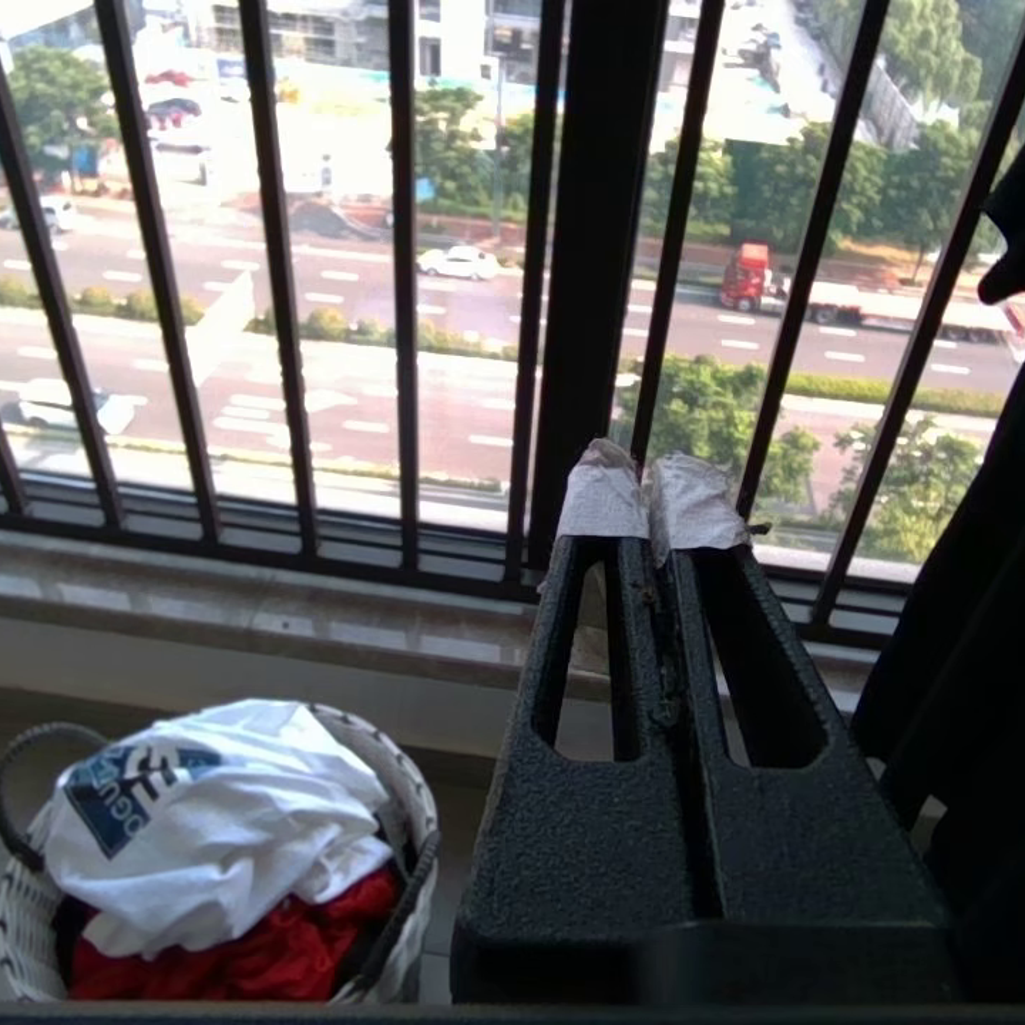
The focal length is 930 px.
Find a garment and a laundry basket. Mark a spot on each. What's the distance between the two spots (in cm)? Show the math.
Garment: pixel (219, 827), depth ≈ 76.6 cm
Laundry basket: pixel (24, 926), depth ≈ 81.3 cm
Offset across the image ≈ 21.8 cm
Depth offset = 81.3 - 76.6 = 4.7 cm
Distance = √(offset across the image² + depth offset²) = √(21.8² + 4.7²) = 22.3 cm
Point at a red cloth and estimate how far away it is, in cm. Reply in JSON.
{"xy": [249, 963], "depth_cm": 75.1}
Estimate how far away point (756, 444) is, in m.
1.00
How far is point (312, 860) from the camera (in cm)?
79.1
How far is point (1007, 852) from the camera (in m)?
0.57
